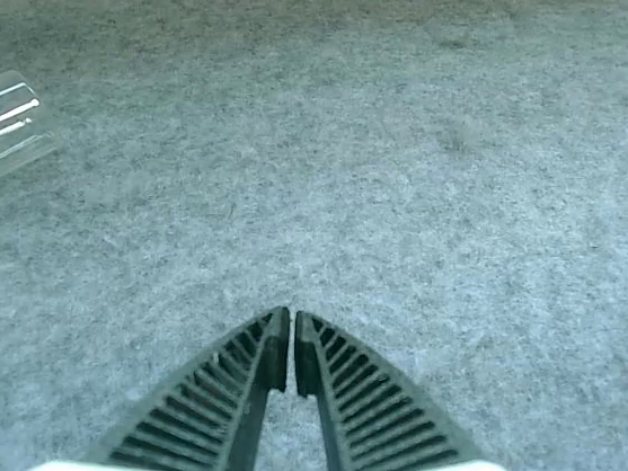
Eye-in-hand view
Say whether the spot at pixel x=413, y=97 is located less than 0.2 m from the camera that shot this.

no

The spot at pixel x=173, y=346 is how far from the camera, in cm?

19.5

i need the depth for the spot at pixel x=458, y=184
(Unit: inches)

9.9

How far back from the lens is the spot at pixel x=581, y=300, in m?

0.210

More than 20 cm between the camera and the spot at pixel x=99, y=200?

yes

